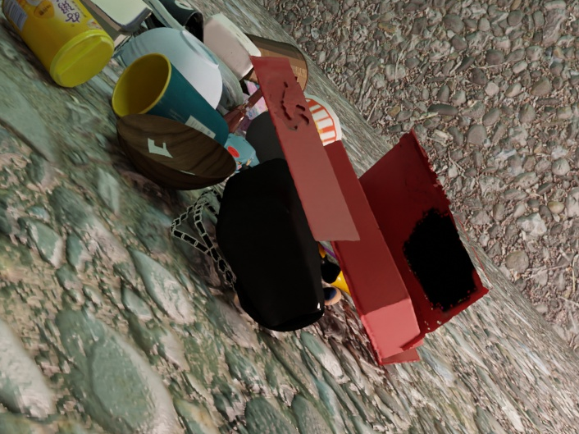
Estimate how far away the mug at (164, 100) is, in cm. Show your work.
Edges: (111, 97), (228, 129)
Real span ≈ 13.1 cm
Span in pixels = √((228 − 111)² + (129 − 97)²) = 121 px
Focal length ≈ 750 px
Distance from the camera = focal length × real span ÷ span in pixels = 750 × 13.1 ÷ 121 = 81.2 cm
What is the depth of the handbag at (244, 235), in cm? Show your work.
Edges: (224, 186), (322, 315)
Real span ≈ 14.7 cm
Span in pixels = √((322 − 224)² + (315 − 186)²) = 162 px
Distance from the camera = focal length × real span ÷ span in pixels = 750 × 14.7 ÷ 162 = 68.1 cm
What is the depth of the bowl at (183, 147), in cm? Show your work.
Edges: (117, 120), (232, 173)
Real span ≈ 12.1 cm
Span in pixels = √((232 − 117)² + (173 − 120)²) = 127 px
Distance from the camera = focal length × real span ÷ span in pixels = 750 × 12.1 ÷ 127 = 71.5 cm
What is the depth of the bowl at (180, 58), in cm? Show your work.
Edges: (119, 48), (221, 97)
Real span ≈ 14.9 cm
Span in pixels = √((221 − 119)² + (97 − 48)²) = 113 px
Distance from the camera = focal length × real span ÷ span in pixels = 750 × 14.9 ÷ 113 = 98.9 cm
